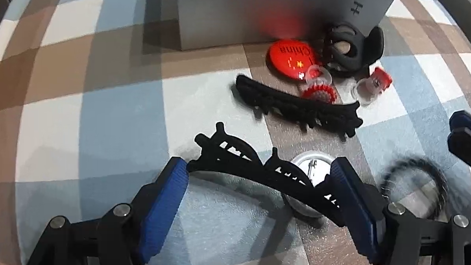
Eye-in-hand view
Operator: Before the grasp: does the red round badge fit within a 10 millimeters grip aperture? Yes or no?
Robot: no
